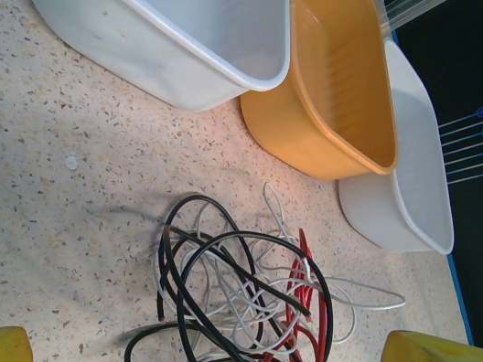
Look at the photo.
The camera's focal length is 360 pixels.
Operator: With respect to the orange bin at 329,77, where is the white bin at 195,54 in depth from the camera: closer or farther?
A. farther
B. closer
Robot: B.
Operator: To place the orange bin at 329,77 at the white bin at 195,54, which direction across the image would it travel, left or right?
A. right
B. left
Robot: B.
